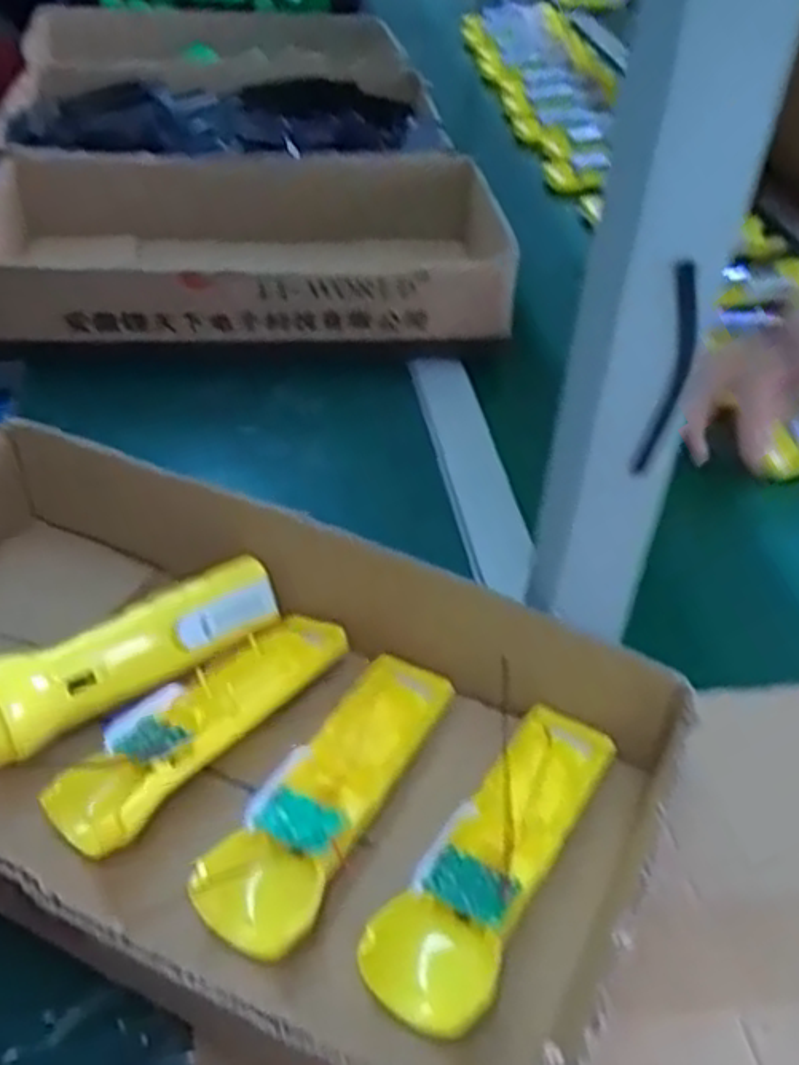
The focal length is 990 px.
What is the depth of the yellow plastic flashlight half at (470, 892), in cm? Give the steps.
Opposite edges: (555, 710), (401, 1021)
Actual span ≈ 15.3 cm
Apparent span = √((555 - 401)² + (1021 - 710)²) = 347 px
Distance from the camera = focal length · actual span / apparent span = 990 · 15.3 / 347 = 43.7 cm
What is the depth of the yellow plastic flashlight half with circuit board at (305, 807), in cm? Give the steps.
Opposite edges: (446, 678), (216, 936)
Actual span ≈ 16.2 cm
Apparent span = √((446 - 216)² + (936 - 678)²) = 346 px
Distance from the camera = focal length · actual span / apparent span = 990 · 16.2 / 346 = 46.4 cm
